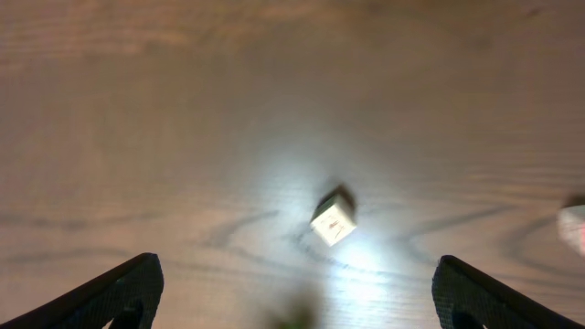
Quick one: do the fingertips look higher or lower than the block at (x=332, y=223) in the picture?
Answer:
lower
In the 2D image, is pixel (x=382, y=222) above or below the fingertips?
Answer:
above
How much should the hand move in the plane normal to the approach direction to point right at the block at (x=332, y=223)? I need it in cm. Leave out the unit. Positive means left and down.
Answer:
[-3.5, 10.0]
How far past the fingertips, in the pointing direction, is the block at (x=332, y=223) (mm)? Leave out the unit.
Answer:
156
